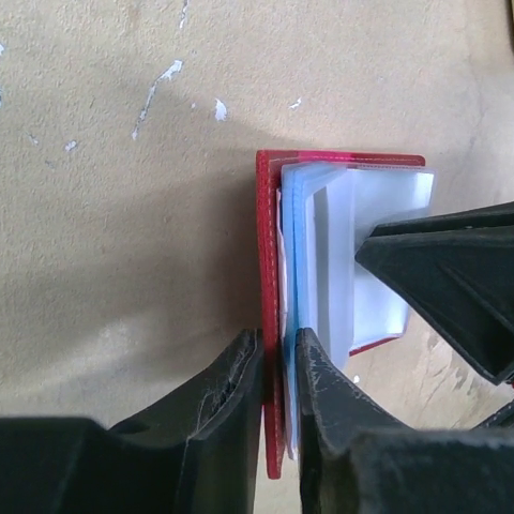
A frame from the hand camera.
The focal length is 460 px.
How far apart are the jaw tips and the red cover seen at 272,402? Measure in mm. Digits only. Answer: 20
